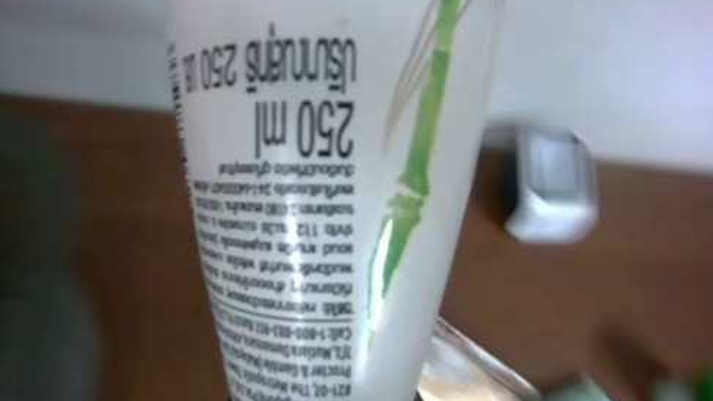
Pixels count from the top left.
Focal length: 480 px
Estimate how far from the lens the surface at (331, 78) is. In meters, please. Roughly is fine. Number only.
0.05
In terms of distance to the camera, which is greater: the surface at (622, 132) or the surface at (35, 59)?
surface at (622, 132)
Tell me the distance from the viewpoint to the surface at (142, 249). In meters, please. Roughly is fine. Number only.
0.51
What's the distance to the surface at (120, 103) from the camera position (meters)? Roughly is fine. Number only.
0.58
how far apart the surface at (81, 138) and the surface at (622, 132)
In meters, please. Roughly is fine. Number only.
0.70
